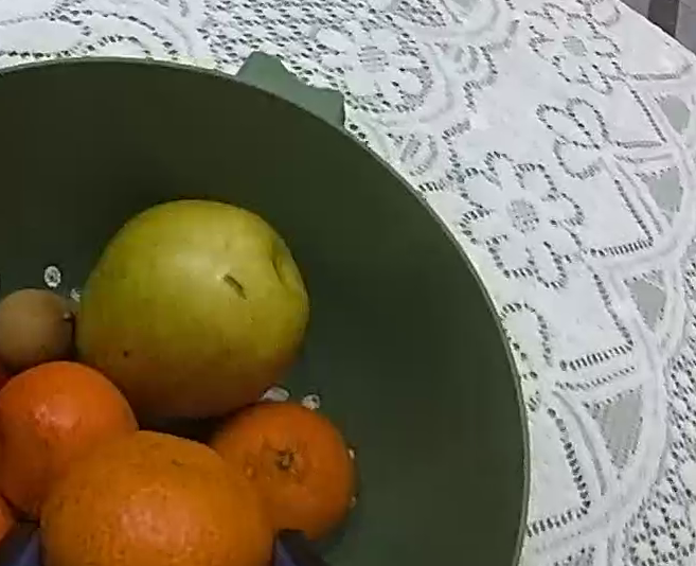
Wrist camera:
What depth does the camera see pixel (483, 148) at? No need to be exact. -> 36 centimetres
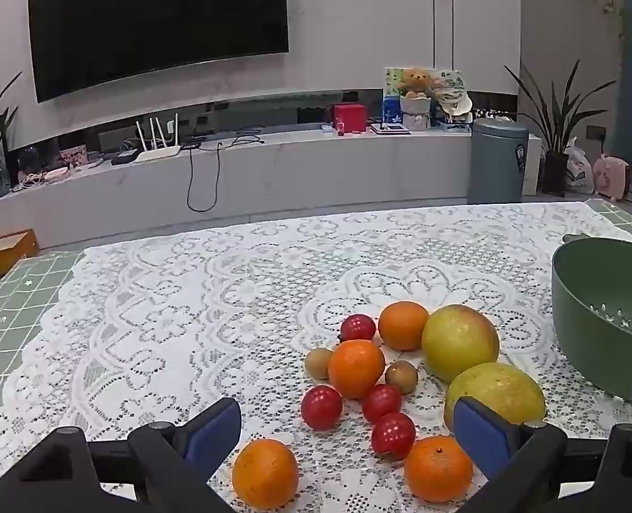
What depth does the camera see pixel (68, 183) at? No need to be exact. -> 168 centimetres
